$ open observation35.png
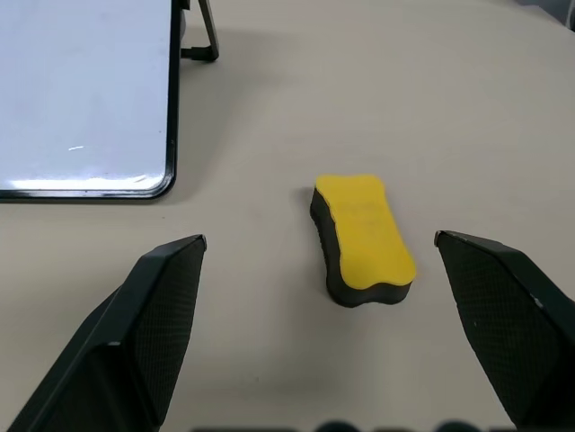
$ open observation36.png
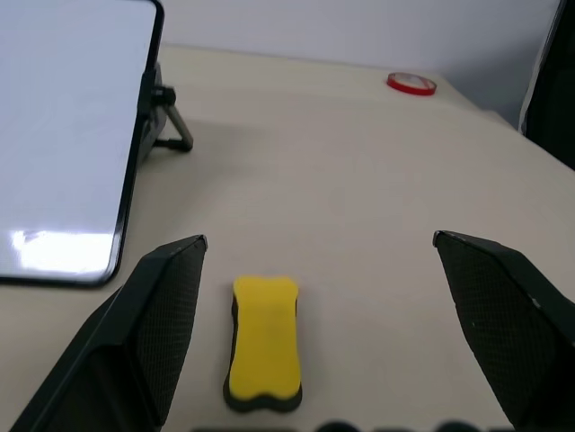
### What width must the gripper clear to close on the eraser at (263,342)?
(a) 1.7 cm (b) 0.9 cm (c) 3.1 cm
(c)

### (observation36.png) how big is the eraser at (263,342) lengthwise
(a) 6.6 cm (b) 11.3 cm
(a)

